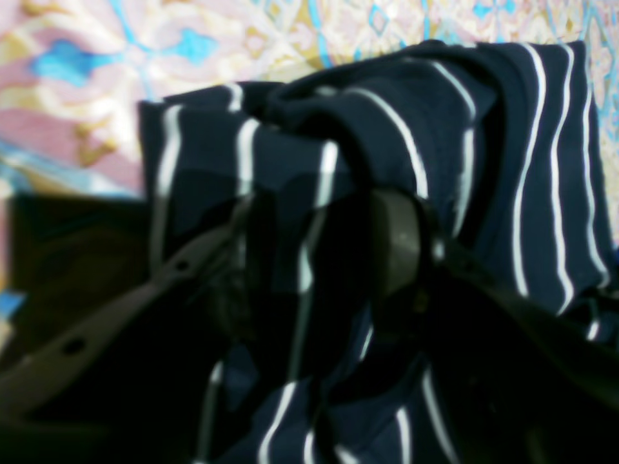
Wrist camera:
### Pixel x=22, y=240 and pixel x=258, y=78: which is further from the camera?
pixel x=258, y=78

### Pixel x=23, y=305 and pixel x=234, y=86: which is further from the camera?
pixel x=234, y=86

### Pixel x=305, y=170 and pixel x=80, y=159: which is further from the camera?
pixel x=80, y=159

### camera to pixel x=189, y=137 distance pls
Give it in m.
The camera is 0.121 m from pixel x=189, y=137.

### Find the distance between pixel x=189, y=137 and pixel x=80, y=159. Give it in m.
Around 0.046 m, point to point.

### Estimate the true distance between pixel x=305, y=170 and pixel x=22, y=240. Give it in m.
Estimated: 0.103 m.

